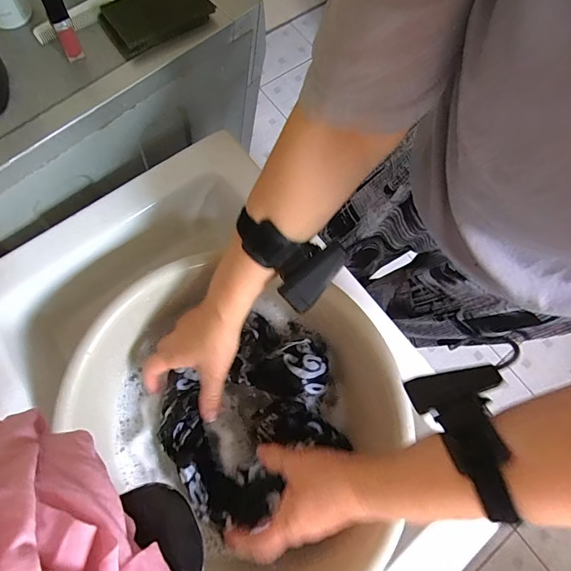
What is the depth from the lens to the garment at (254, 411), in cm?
42.6
